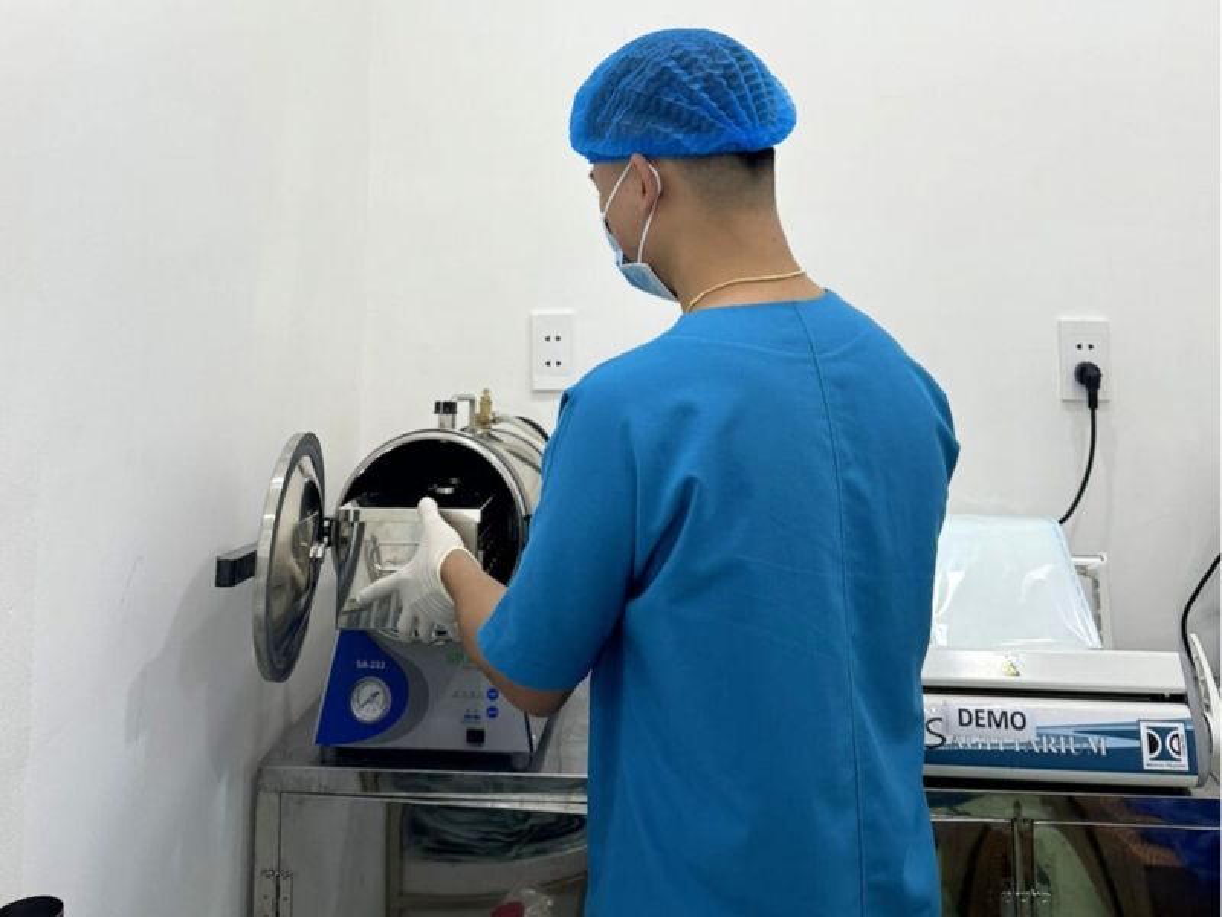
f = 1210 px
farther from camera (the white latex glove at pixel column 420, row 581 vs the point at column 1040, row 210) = The point at column 1040, row 210
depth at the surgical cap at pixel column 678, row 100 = 1.26 m
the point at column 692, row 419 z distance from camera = 1.16 m
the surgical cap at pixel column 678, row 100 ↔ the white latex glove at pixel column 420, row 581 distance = 0.62 m
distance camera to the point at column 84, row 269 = 1.27 m
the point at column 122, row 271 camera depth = 1.34 m
